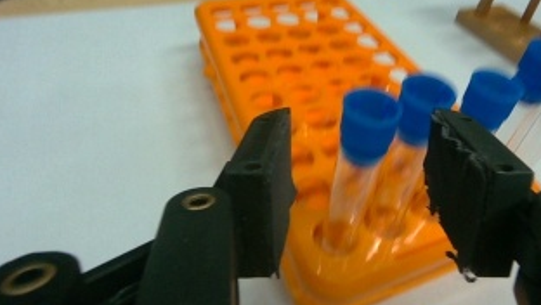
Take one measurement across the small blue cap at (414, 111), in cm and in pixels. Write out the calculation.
True size ≈ 1.7 cm
Edges: (399, 133), (438, 78)
Size in pixels = √((438 - 399)² + (133 - 78)²) = 67 px
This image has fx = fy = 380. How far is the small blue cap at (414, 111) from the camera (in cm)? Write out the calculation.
Depth = focal length × true size / size in pixels = 380 × 1.7 / 67 = 9.6 cm
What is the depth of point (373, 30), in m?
0.28
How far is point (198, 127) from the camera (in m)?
0.26
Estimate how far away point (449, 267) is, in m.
0.18
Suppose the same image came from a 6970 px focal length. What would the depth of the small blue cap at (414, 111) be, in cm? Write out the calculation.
Depth = focal length × true size / size in pixels = 6970 × 1.7 / 67 = 176.9 cm
